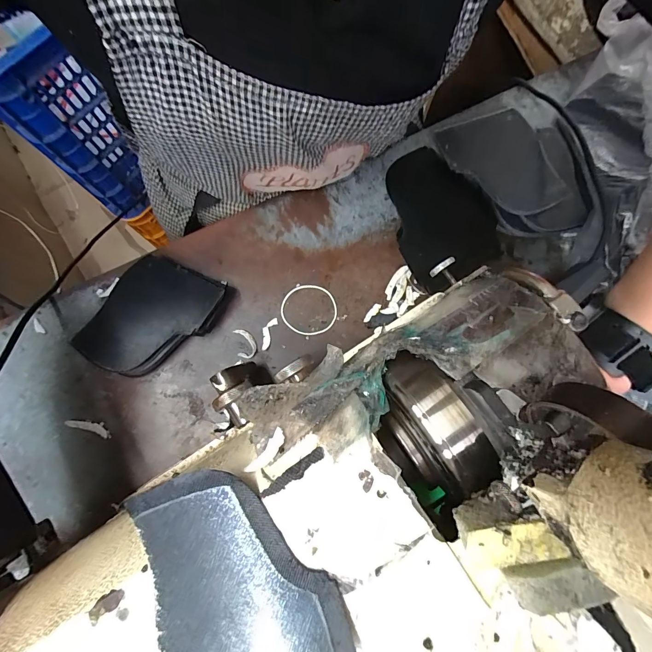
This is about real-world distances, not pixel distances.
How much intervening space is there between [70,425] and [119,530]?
16.1cm

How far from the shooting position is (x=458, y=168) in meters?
0.345

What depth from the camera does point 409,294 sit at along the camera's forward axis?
34.7 centimetres

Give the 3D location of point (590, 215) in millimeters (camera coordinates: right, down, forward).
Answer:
(248, -104, 325)

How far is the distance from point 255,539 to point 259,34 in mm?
260

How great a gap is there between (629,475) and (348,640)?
152 mm

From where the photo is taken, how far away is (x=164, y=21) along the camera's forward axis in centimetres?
16.4

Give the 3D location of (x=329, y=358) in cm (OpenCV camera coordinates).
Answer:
(0.3, 2.3, 23.7)

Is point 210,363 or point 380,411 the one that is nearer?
point 380,411

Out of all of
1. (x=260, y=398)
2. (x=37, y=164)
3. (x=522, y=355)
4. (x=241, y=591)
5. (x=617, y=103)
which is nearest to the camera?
(x=241, y=591)

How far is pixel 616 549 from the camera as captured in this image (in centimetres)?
9.1

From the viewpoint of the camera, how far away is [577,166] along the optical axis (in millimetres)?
343

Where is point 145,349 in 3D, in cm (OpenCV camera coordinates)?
(-16.6, 2.2, 31.8)

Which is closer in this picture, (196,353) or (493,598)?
(493,598)

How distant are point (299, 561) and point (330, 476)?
0.045 metres

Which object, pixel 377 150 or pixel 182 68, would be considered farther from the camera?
pixel 377 150

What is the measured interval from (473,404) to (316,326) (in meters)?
0.183

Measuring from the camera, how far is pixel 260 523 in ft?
0.594

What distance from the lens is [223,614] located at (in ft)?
0.565

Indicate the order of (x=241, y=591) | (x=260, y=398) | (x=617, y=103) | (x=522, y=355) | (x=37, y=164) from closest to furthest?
(x=241, y=591)
(x=522, y=355)
(x=260, y=398)
(x=617, y=103)
(x=37, y=164)

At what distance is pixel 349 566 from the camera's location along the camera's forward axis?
7.05 inches

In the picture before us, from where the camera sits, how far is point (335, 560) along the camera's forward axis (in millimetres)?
179

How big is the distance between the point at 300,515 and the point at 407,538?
0.188ft
